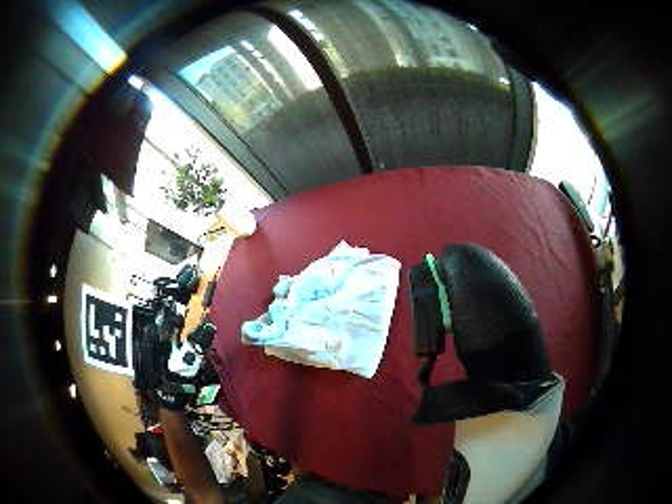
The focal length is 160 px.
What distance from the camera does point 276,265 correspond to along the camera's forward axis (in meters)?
0.42

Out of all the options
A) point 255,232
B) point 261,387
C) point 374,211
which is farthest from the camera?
point 255,232

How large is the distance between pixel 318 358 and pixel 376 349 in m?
0.08

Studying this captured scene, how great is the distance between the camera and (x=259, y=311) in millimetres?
356

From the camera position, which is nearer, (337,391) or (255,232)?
(337,391)

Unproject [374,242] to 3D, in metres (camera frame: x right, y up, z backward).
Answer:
(0.106, 0.044, -0.332)

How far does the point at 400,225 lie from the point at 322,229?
0.19 m

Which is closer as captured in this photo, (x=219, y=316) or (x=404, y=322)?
(x=404, y=322)

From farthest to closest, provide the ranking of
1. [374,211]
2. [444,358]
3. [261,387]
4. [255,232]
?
1. [255,232]
2. [374,211]
3. [261,387]
4. [444,358]

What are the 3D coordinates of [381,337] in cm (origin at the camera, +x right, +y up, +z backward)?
(7.8, -10.2, -20.5)

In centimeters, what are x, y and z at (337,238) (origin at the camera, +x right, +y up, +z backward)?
(2.9, 5.9, -38.2)

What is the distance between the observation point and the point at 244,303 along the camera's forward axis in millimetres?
390

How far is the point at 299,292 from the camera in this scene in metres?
0.28

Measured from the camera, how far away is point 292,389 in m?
0.24

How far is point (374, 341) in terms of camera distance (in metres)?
0.20

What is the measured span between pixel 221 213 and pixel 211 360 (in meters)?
0.44

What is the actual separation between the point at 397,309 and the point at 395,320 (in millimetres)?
18

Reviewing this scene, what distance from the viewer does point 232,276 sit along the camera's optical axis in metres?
0.48

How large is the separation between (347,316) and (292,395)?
7.05 inches

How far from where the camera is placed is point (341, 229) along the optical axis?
391 mm

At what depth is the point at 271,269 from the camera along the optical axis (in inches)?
16.36

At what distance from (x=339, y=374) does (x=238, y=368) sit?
0.768 feet

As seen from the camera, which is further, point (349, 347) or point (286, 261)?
point (286, 261)
